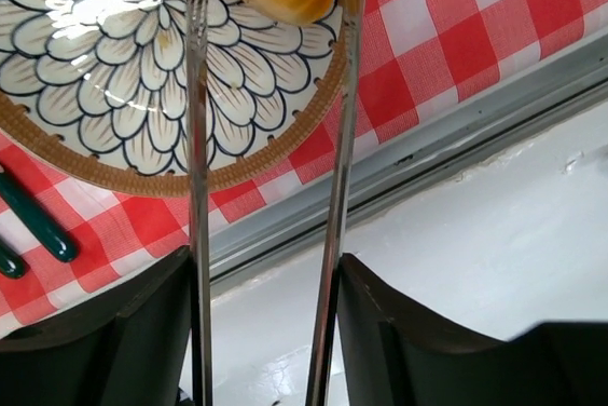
Input: Would it be wrong to say the part of the patterned plate @ [99, 44] is in the left half of the picture? Return JSON.
Output: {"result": "no"}
Input: Pushing the patterned plate @ [99, 44] from its right side in the image, would it travel toward the middle or the edge of the photo? Return JSON.
Output: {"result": "the edge"}
